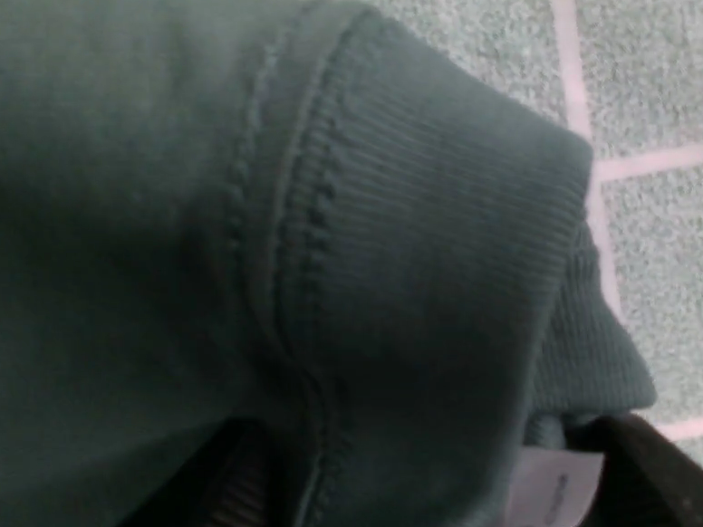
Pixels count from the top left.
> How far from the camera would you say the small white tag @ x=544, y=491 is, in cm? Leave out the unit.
8.9
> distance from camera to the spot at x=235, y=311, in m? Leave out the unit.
0.090
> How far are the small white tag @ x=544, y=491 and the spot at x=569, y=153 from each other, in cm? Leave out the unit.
3.7
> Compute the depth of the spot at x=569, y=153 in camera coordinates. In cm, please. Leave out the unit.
8.2
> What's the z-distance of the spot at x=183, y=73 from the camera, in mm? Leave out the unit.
87
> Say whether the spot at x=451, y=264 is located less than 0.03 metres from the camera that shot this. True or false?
false
